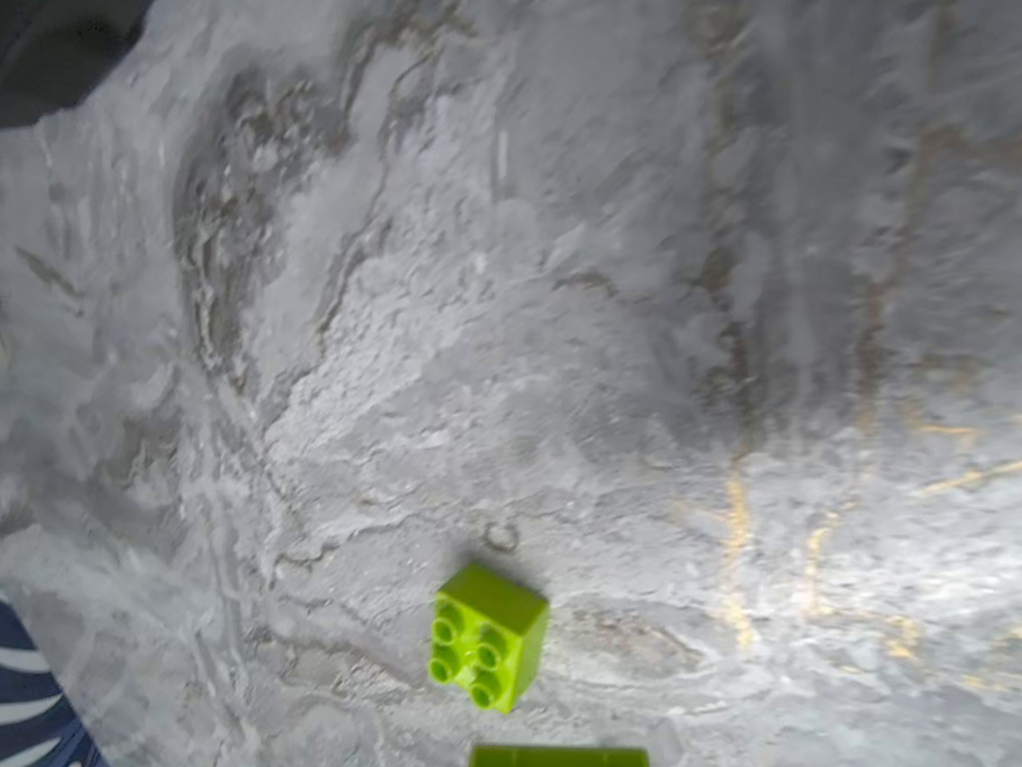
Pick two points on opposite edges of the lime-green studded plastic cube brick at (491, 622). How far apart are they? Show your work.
Actual span ≈ 3.5 cm
Opposite edges: (459, 685), (513, 583)
Span in pixels = √((513 - 459)² + (685 - 583)²) = 115 px
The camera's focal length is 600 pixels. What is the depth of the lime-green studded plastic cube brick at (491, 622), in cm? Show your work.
Depth = focal length × actual span / span in pixels = 600 × 3.5 / 115 = 18.3 cm
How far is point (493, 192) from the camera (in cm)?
15.2
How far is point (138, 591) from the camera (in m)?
0.321
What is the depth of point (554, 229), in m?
0.148
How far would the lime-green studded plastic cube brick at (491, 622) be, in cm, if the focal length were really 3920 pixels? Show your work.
Depth = focal length × actual span / span in pixels = 3920 × 3.5 / 115 = 119.3 cm
